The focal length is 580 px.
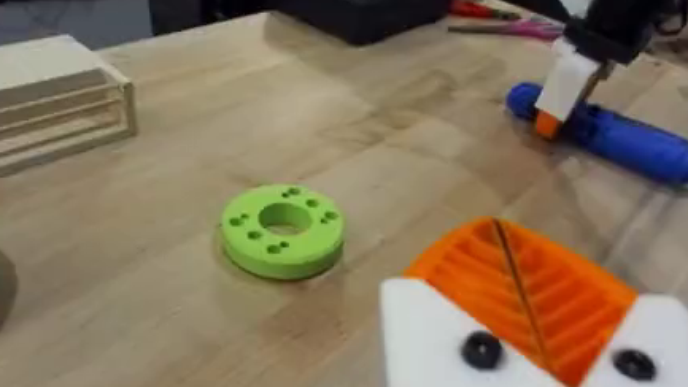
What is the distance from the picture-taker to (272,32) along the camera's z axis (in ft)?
2.467

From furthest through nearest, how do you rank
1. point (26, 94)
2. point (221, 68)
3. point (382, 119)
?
point (221, 68) > point (382, 119) > point (26, 94)

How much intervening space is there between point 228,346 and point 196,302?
1.63 inches

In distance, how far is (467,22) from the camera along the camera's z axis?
2.880ft

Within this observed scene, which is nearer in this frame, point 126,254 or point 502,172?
point 126,254

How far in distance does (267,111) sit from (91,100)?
0.536 feet

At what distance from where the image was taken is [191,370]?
12.87 inches

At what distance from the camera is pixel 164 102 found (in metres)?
0.569

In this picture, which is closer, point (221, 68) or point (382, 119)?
point (382, 119)

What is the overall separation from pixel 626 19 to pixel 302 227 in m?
0.342

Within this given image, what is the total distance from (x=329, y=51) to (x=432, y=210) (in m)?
0.321

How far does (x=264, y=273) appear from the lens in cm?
38.7

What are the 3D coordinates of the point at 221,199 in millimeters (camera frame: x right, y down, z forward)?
(-96, 5, 457)

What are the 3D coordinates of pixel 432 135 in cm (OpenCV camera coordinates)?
(9.0, -5.8, 58.6)

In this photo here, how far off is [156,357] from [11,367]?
0.244 ft

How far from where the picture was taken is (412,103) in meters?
0.640

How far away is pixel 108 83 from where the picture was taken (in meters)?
0.492

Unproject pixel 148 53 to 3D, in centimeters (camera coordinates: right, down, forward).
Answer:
(-21.7, -15.6, 65.3)

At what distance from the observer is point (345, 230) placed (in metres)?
0.446

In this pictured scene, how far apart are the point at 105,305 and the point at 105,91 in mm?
208

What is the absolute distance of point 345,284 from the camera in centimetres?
39.9

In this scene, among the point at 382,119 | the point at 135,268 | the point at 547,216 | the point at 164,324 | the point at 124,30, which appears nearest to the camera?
the point at 164,324

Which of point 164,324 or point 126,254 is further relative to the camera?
point 126,254
